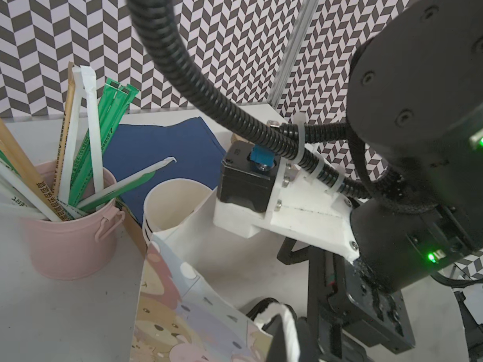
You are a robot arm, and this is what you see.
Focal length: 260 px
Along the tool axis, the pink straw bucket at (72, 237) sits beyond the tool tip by 18cm.
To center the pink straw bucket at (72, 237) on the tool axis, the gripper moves 24cm to the left and 10cm down.
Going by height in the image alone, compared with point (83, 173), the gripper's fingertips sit lower.
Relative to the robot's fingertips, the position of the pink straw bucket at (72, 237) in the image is higher.
